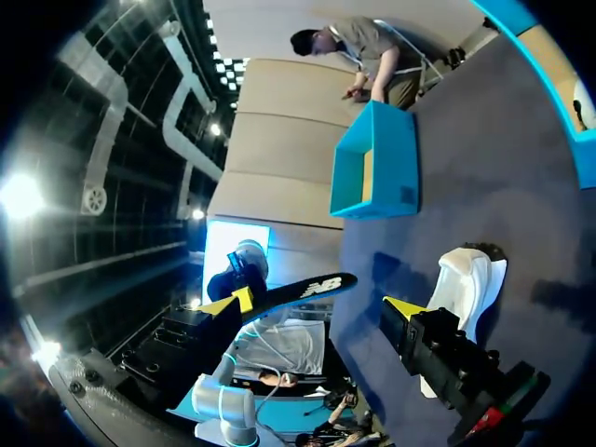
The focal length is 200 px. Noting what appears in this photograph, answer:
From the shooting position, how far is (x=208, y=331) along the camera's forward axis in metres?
0.073

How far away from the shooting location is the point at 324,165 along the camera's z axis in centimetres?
237.1

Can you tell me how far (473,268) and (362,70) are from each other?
1351 mm

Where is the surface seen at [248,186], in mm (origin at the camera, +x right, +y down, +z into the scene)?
(-730, -489, 2154)

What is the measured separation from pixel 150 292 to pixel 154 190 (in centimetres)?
275.1

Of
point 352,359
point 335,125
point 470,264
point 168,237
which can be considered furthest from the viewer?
point 168,237

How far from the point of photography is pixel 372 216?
24.57 inches

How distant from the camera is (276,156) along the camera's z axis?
2.276m

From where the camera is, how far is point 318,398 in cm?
203.8

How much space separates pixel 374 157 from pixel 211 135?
628.8cm

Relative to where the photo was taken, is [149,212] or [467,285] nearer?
[467,285]

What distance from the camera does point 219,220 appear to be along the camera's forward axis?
6.123 ft

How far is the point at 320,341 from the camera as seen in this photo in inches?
42.99

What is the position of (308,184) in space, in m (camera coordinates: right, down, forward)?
(-0.032, -0.538, 2.352)

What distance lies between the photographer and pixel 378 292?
1.928ft

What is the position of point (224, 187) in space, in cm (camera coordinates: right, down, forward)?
(-100.0, -47.9, 208.5)

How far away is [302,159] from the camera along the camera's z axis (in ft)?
7.625

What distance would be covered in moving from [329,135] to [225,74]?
13.390ft

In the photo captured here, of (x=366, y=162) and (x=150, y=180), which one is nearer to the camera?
(x=366, y=162)

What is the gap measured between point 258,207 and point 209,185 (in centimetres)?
466.0

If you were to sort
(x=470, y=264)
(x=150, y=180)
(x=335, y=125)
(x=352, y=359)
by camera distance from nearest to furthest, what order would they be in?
(x=470, y=264), (x=352, y=359), (x=335, y=125), (x=150, y=180)

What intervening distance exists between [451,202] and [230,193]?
213.4cm
